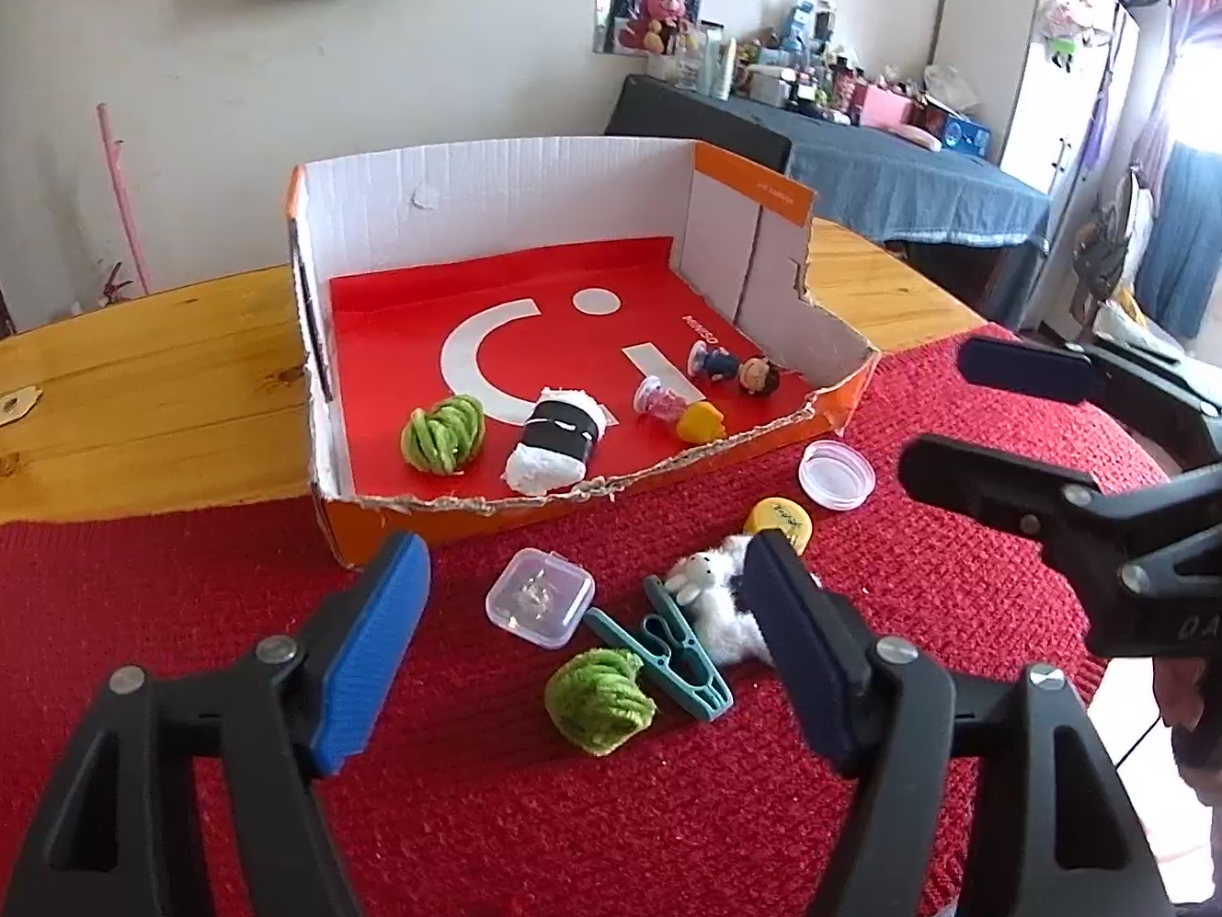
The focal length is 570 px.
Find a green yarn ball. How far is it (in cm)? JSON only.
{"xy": [444, 434], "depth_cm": 23.3}
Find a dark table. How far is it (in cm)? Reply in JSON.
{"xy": [861, 169], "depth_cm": 92.3}
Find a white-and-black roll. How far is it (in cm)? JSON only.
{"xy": [557, 441], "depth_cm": 24.1}
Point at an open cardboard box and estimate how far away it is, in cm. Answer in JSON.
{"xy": [493, 188], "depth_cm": 35.4}
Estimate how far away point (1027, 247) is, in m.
1.31
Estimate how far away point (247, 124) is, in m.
1.05
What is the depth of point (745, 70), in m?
1.25
